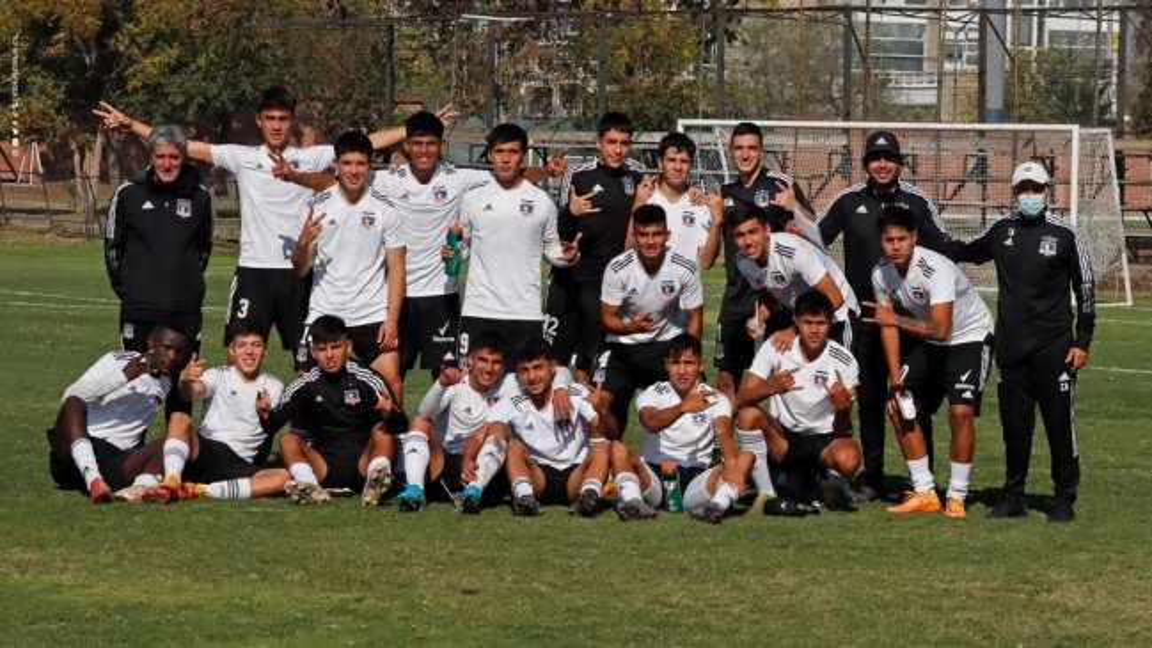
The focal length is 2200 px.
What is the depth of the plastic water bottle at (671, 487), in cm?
1281.2
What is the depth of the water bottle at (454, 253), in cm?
1400.8
